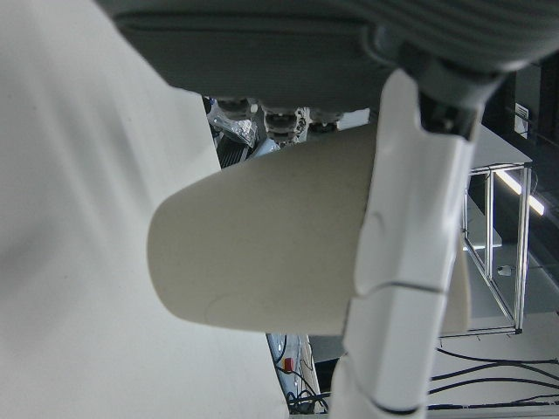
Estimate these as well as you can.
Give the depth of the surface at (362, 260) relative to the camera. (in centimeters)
8.5
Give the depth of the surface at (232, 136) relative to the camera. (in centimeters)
73.3
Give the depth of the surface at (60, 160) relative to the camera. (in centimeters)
23.3
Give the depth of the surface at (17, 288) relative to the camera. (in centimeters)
19.2
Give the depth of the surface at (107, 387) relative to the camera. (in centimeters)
24.7
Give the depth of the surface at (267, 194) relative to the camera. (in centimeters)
12.2
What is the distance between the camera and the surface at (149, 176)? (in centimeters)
33.1
